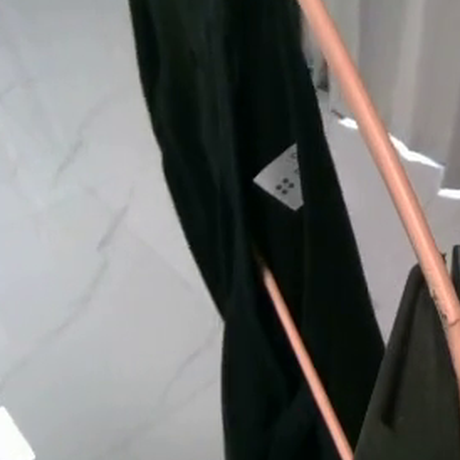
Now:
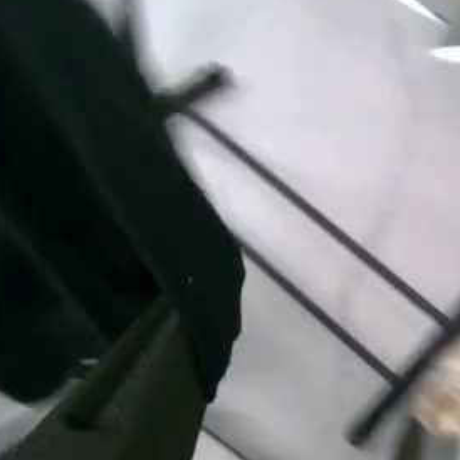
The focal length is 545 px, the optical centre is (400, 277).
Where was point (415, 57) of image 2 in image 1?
out of view
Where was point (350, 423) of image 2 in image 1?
out of view
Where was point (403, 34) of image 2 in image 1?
out of view
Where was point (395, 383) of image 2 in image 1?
out of view
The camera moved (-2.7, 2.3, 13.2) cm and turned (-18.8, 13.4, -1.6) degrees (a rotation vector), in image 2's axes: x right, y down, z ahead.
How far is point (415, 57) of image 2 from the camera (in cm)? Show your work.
In image 1: out of view, so can't triangulate
Depth: about 138.8 cm
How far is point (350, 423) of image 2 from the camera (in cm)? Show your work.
In image 1: out of view, so can't triangulate
Depth: about 98.5 cm
